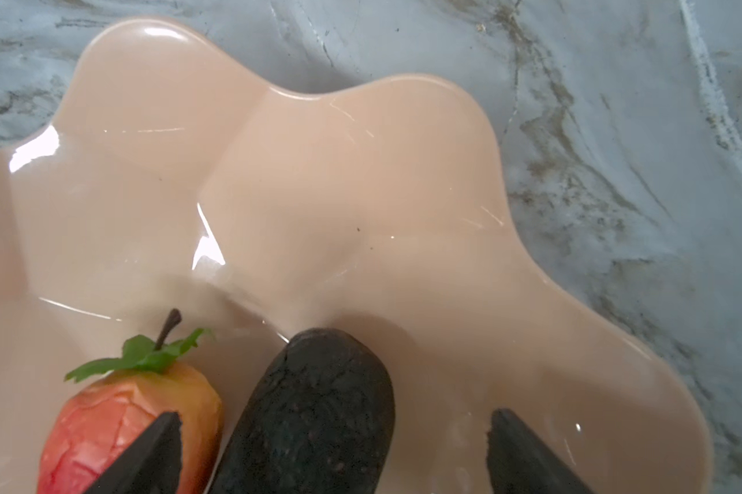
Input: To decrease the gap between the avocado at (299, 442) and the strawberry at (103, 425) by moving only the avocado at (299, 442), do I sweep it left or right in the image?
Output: Left
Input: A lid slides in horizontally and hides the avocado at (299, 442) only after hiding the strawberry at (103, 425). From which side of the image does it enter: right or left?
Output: Left
